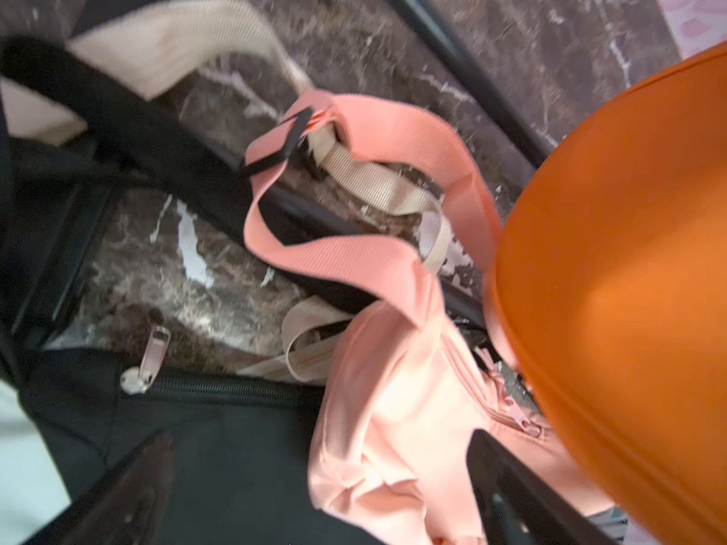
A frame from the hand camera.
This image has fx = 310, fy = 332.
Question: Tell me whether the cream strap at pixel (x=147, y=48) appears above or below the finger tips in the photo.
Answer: Above.

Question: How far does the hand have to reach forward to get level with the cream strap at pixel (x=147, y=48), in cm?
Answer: 10.9 cm.

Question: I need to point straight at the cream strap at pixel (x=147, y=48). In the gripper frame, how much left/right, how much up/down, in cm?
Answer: 7.9 cm to the left; 11.1 cm up.

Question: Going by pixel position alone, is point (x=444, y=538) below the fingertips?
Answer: Yes.

